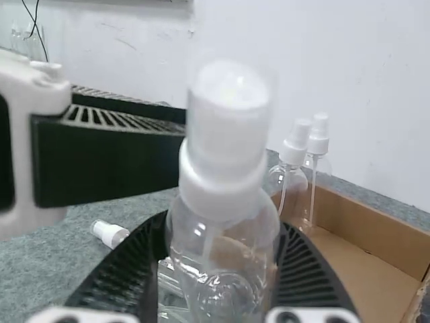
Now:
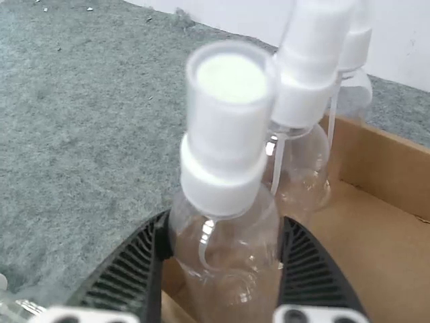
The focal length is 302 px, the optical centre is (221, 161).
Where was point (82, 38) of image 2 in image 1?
hidden
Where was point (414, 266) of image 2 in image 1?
[358, 272]
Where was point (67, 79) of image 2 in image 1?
hidden
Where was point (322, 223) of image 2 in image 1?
hidden
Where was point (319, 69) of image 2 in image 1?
[300, 142]
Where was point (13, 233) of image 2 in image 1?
[128, 221]
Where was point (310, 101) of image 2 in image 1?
[297, 154]
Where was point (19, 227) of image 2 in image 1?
[131, 219]
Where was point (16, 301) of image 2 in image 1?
hidden
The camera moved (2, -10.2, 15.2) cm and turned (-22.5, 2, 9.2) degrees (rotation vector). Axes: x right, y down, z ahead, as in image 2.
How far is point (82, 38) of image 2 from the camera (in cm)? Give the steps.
Same point in image 1: hidden, so can't triangulate
Estimated depth ≈ 39.8 cm
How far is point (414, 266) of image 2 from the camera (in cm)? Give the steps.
Same point in image 1: (358, 272)
Lens distortion: small
Without the rotation = (358, 272) rotated by (22.5, -2, -9.2) degrees = (345, 128)
Disparity in y = 128 − 266 = -138 px
Pixels from centre = 128 − 161 = -33 px
Depth = (focal length × move down − pixels from centre × move ahead) ÷ disparity = (302 × (-10.2) − (-33) × 15.2) ÷ (-138) = (-3080.4 − (-501.6)) ÷ (-138) = -2578.8 ÷ (-138) = 18.7 cm
